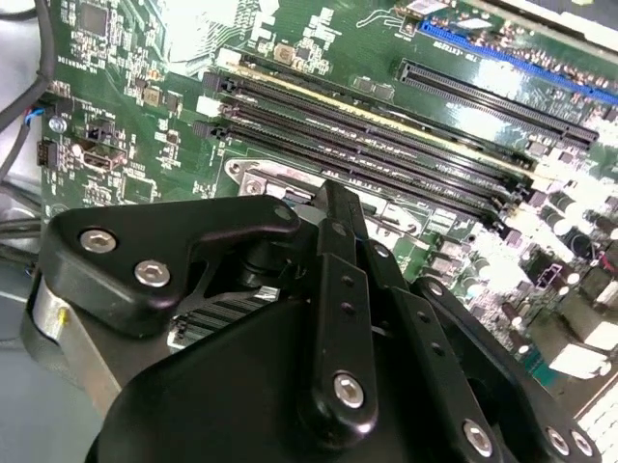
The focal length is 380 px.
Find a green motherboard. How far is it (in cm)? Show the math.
Pixel: (466, 118)
Opposite edges: (56, 42), (612, 224)
Size in the image = sqrt((612 - 56)**2 + (224 - 42)**2) = 585 px
Real size ~ 27.5 cm
Distance from the camera = focal length * real size / size in the image = 380 * 27.5 / 585 = 17.9 cm
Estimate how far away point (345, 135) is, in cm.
17.7
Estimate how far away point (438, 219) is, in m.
0.20
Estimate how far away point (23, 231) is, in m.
0.23
